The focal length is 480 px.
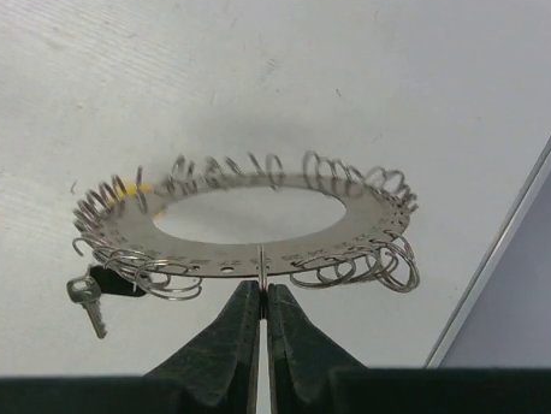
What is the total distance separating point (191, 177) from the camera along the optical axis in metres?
0.350

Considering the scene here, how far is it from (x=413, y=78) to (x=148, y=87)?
0.641 feet

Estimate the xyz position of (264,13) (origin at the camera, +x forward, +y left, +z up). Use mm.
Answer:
(336, 8, 134)

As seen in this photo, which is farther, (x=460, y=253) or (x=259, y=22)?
(x=460, y=253)

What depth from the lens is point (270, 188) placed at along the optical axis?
36.3 cm

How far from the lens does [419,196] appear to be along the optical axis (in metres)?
0.384

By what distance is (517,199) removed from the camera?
0.411 metres

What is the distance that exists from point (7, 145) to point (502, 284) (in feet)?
1.368

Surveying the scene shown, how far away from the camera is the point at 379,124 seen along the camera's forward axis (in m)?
0.366

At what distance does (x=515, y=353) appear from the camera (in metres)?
0.386

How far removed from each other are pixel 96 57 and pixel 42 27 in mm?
38

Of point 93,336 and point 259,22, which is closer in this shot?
point 259,22

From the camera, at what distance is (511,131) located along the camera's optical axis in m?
0.386

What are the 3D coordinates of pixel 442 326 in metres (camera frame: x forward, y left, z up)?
(0.415, -0.148, -0.106)

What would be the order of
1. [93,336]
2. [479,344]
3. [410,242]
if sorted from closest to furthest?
[93,336] → [410,242] → [479,344]

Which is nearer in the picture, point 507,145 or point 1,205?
point 1,205

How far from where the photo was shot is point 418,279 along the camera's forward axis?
15.31 inches

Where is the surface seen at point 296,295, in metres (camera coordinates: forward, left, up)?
(0.384, -0.017, -0.072)

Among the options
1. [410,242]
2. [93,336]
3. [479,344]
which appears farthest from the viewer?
[479,344]

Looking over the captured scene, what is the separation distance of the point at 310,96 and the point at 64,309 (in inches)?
9.70

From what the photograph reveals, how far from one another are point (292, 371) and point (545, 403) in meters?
0.049

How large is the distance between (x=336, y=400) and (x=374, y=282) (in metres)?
0.367

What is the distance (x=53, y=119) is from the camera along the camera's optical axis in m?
0.328
